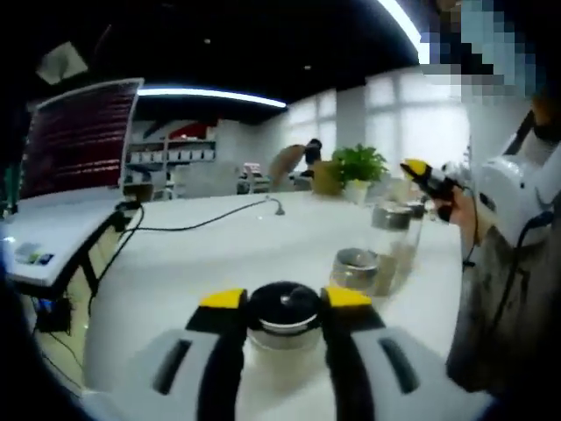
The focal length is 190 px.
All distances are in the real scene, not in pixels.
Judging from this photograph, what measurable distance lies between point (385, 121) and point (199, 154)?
14.787ft

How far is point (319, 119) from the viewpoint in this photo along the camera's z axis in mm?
3502

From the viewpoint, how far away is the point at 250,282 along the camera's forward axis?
251 millimetres

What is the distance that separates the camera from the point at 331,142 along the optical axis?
10.897ft

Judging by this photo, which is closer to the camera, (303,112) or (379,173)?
(379,173)

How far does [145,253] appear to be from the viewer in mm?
294

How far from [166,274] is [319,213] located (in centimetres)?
59.8

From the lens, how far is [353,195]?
1045 mm

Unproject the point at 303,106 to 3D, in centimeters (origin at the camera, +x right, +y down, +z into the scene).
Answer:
(45.6, -239.1, 381.5)

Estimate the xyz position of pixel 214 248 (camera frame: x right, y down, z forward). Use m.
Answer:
(-0.148, 0.085, 0.360)

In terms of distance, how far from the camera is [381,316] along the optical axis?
17.2cm

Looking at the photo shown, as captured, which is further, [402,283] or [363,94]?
[363,94]

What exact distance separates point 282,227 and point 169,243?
0.313 m

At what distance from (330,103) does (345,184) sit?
2.872 m

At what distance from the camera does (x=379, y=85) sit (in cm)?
218.7

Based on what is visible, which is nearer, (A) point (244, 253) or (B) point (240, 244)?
(A) point (244, 253)

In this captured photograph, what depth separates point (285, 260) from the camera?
0.329 metres

